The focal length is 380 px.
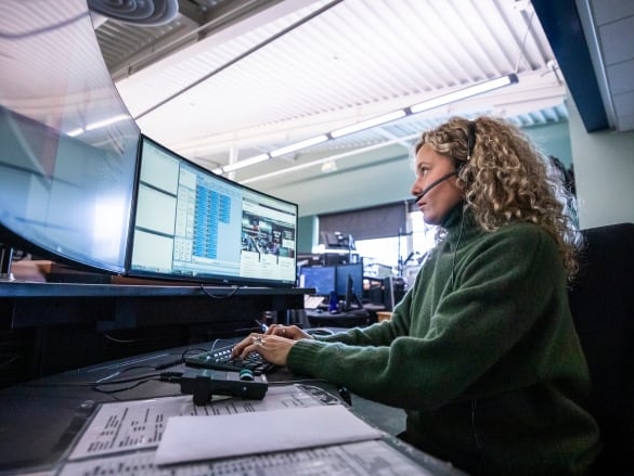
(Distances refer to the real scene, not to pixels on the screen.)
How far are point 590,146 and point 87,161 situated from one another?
4.57m

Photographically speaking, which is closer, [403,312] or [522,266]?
[522,266]

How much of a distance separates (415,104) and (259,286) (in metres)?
3.16

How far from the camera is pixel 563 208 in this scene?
2.92 ft

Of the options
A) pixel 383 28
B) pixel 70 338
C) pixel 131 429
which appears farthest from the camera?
pixel 383 28

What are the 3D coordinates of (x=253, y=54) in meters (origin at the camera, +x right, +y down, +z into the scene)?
(-0.63, -1.86, 3.93)

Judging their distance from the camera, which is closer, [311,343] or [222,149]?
[311,343]

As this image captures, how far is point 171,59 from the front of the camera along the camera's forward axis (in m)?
3.68

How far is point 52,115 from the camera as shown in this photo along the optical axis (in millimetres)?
625

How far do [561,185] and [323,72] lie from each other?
366cm

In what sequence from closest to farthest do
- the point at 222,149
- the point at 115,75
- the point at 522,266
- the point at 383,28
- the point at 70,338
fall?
the point at 522,266 < the point at 70,338 < the point at 383,28 < the point at 115,75 < the point at 222,149

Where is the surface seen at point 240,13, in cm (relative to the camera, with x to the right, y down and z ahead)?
(-60, -178, 308)

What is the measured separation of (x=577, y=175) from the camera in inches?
151

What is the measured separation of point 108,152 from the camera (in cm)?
88

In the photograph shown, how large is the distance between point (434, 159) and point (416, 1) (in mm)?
2668

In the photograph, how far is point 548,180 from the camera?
0.97 metres

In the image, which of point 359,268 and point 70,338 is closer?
point 70,338

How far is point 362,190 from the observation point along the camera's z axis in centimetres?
717

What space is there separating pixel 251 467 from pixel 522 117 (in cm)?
575

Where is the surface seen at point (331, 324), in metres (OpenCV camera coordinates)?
(0.13, 0.70, 3.05)

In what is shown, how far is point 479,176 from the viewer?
35.6 inches

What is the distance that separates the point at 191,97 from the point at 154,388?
15.7 feet

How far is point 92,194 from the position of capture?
0.81 metres
